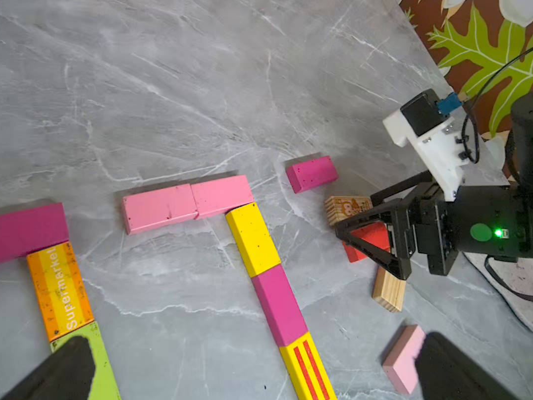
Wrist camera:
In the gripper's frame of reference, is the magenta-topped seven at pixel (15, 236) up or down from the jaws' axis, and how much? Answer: Go 2.3 inches down.
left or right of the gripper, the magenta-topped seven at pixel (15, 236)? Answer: From what I can see, left.
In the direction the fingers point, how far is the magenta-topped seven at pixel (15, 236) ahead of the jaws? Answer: I'd say 5.0 inches.
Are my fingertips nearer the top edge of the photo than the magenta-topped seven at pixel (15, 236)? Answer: No.
